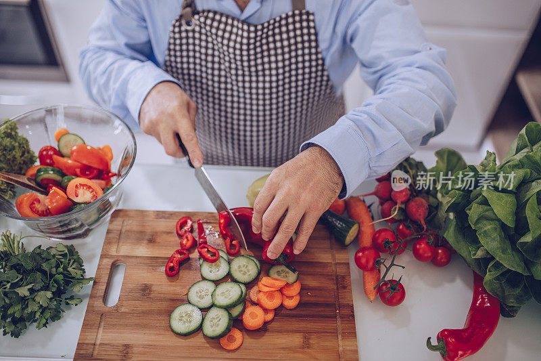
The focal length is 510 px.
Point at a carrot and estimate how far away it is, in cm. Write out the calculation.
Location: (362, 219)
Endpoints: (353, 197), (370, 246)
Size in the image = sqrt((370 - 353)^2 + (246 - 197)^2) = 52 px
Physical size ≈ 7.1 cm
Depth = focal length * physical size / size in the image = 510 * 7.1 / 52 = 69.6 cm
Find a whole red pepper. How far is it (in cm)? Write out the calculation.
Location: (472, 326)
Endpoints: (445, 360), (492, 296)
Size in the image = sqrt((492 - 445)^2 + (360 - 296)^2) = 79 px
Physical size ≈ 9.4 cm
Depth = focal length * physical size / size in the image = 510 * 9.4 / 79 = 60.7 cm
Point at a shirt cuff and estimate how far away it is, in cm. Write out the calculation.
Location: (344, 154)
Endpoints: (330, 126), (360, 183)
Size in the image = sqrt((360 - 330)^2 + (183 - 126)^2) = 64 px
Physical size ≈ 7.8 cm
Depth = focal length * physical size / size in the image = 510 * 7.8 / 64 = 62.2 cm
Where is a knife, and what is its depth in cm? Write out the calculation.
Location: (214, 196)
Endpoints: (176, 135), (247, 250)
Size in the image = sqrt((247 - 176)^2 + (250 - 135)^2) = 135 px
Physical size ≈ 18.3 cm
Depth = focal length * physical size / size in the image = 510 * 18.3 / 135 = 69.1 cm
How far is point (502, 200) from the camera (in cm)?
59.3
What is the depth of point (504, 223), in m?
0.60
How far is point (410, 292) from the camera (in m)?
0.66
